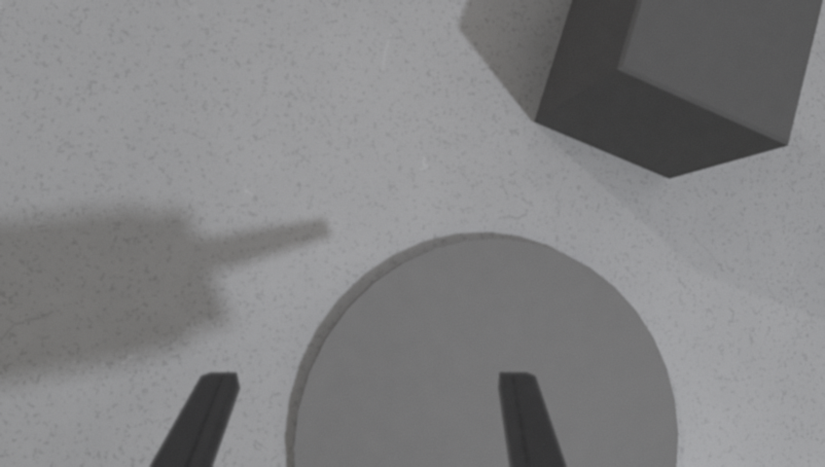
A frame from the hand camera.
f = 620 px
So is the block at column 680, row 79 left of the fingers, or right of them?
Right, as far as I can tell.
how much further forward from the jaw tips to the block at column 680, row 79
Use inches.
2 in or so.
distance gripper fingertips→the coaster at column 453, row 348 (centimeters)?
Something like 5 cm.
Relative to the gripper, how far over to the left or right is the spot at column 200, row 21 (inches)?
2 in to the left or so.
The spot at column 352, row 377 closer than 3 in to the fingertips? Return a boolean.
true
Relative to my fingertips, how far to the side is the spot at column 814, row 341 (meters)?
My estimate is 0.13 m to the right.
